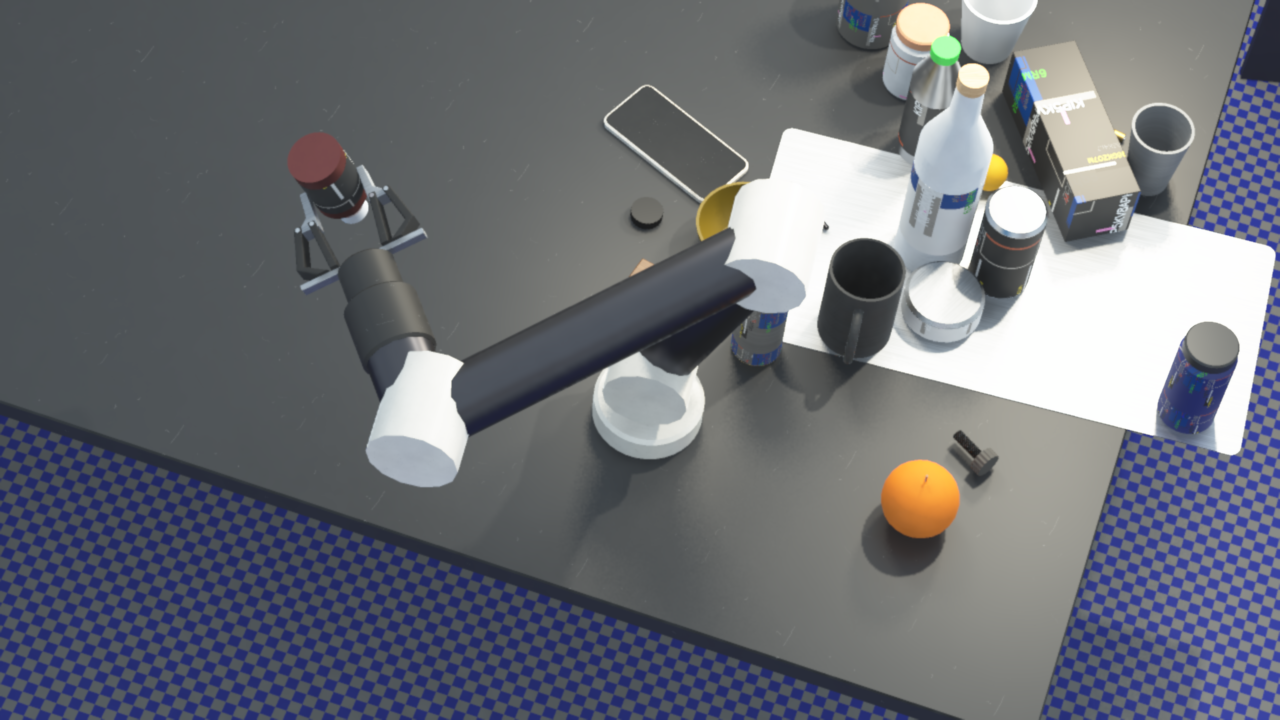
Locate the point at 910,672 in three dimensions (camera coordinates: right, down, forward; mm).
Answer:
(266, 308, 3255)

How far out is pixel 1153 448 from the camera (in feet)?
13.732

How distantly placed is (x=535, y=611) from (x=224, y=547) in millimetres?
386

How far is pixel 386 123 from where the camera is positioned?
11.698 feet

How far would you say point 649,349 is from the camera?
127.98 inches

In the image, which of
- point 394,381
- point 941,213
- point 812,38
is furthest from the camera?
point 812,38

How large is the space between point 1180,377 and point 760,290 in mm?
520

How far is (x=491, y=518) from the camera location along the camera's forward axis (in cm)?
331.4

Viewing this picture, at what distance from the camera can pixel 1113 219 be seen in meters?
3.532

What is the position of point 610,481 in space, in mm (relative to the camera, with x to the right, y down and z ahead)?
(-30, 123, 3347)

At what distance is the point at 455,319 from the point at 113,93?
465mm

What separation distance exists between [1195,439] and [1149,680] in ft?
2.169

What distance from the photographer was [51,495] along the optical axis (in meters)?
4.034

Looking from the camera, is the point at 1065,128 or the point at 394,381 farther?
the point at 1065,128

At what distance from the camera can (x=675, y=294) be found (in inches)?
120.12

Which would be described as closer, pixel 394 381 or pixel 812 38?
pixel 394 381

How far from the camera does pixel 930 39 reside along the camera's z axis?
11.642 ft
